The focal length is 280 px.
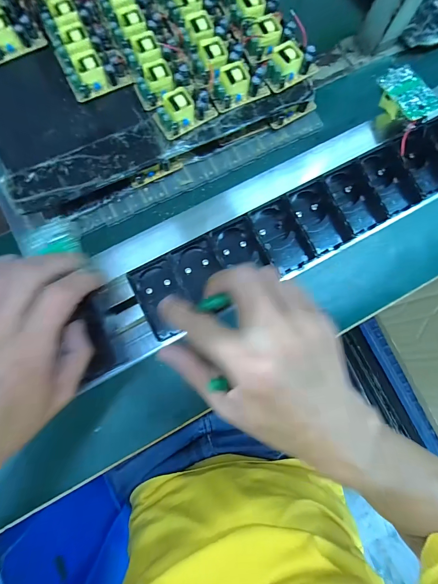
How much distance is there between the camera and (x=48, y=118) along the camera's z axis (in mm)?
315

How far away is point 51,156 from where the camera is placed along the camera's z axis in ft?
1.005

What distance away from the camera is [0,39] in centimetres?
30.9

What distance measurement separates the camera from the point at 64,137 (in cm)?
31.1

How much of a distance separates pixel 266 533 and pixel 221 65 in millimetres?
526

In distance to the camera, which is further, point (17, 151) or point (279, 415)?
point (17, 151)

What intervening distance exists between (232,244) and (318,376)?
0.512 ft

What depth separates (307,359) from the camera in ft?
0.588

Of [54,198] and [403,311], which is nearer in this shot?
[54,198]

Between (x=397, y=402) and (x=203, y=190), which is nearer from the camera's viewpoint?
(x=203, y=190)

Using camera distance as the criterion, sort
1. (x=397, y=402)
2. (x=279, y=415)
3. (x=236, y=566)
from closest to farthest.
(x=279, y=415), (x=236, y=566), (x=397, y=402)

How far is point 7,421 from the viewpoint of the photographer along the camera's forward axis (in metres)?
0.184

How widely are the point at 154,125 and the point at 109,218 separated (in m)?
0.116

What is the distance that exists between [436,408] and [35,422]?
66.5cm

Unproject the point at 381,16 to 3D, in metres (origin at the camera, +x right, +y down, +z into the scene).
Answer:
(0.202, -0.341, 0.351)

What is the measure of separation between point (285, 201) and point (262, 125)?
0.436 feet

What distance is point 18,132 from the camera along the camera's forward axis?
0.310m

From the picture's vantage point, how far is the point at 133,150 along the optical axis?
0.311 m

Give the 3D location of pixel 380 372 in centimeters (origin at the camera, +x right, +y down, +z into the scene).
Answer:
(41.4, 20.5, 72.4)

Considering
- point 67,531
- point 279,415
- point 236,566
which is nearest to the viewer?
point 279,415

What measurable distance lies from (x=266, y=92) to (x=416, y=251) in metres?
0.267

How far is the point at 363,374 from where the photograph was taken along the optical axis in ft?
2.481

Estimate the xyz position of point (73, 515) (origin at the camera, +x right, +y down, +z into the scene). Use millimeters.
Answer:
(-250, 385, 488)
